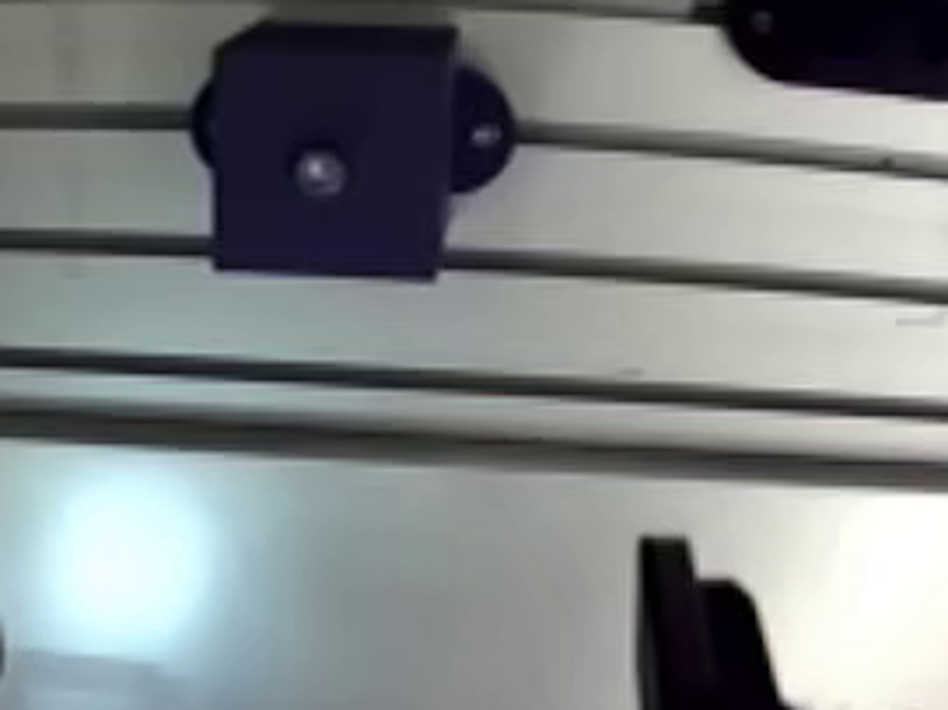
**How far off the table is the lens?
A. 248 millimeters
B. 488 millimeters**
B.

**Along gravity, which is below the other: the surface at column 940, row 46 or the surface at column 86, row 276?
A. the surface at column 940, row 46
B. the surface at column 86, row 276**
B.

